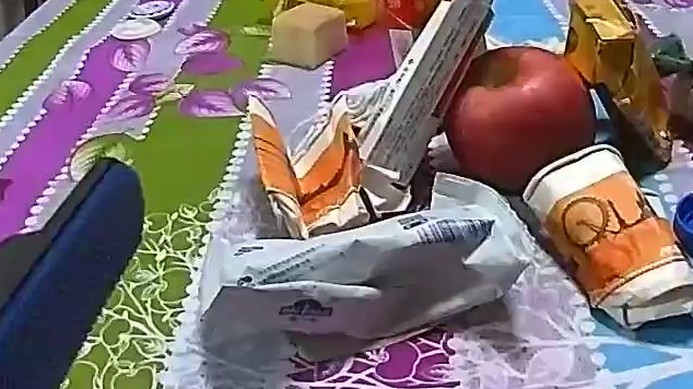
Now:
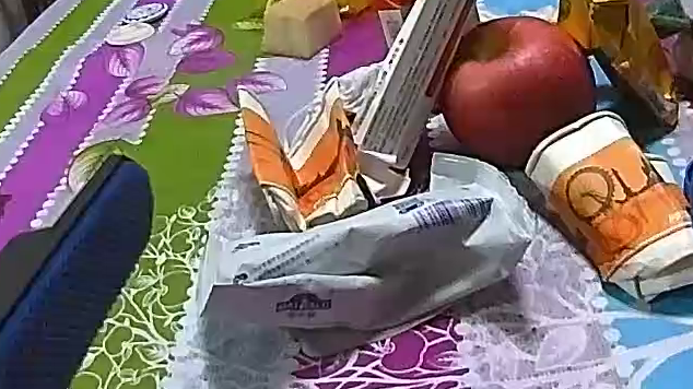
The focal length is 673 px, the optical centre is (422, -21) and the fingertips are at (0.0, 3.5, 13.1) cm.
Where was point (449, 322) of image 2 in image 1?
[442, 336]
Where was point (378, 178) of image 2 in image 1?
[380, 193]
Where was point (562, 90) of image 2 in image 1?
[564, 120]
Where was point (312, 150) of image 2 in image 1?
[315, 160]
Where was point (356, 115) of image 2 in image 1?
[361, 129]
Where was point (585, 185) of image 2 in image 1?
[581, 214]
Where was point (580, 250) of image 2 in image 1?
[571, 276]
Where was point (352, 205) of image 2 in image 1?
[355, 218]
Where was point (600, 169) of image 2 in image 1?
[596, 200]
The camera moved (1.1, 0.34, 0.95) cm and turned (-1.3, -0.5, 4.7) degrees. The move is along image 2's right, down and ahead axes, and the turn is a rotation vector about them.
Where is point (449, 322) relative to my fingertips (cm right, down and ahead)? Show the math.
Match in image 1: (442, 336)
Lens distortion: too large to triangulate
Estimated depth ≈ 23.2 cm
Right of the camera ≈ 1.0 cm
Down from the camera ≈ 13.0 cm
Offset = (right, down, depth) - fingertips = (1.0, 13.0, 23.2) - (0.0, 3.5, 13.1) = (1.0, 9.5, 10.1) cm
Is that point where the fingertips would close? no
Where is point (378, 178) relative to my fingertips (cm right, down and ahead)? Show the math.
Match in image 1: (380, 193)
Lens distortion: small
Corrected for the turn = (380, 193) rotated by (1.3, 0.5, -4.7) degrees = (403, 179)
Shift in x = 403 - 378 = 25 px
Pixels from centre = 403 - 422 = -19 px
Depth = (focal length * move right - pixels from centre * move ahead) / shift = (673 * 1.1 - (-19) * 0.95) / 25 = (740.3 - (-18.05)) / 25 = 758.35 / 25 = 30.3 cm
Right of the camera ≈ -2.1 cm
Down from the camera ≈ 9.2 cm
Offset = (right, down, depth) - fingertips = (-2.1, 9.2, 30.3) - (0.0, 3.5, 13.1) = (-2.1, 5.7, 17.2) cm
Is that point where the fingertips would close? no
